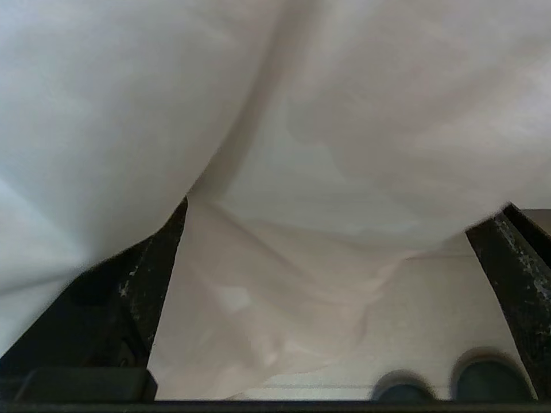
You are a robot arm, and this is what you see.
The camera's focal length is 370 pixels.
From the viewpoint of this photo, the spot at pixel (379, 383) is 24.5 in away.
By my estimate, the spot at pixel (451, 333) is 24.0 in from the camera.
By my estimate, the spot at pixel (479, 278) is 24.0 in from the camera.
The distance between the camera and the spot at pixel (498, 376) comes out to 22.0 in.
The segment joining the spot at pixel (452, 304) and the spot at pixel (548, 223) has a length of 8.4 in.
The distance between the camera and the spot at pixel (548, 223) comes out to 23.7 in.
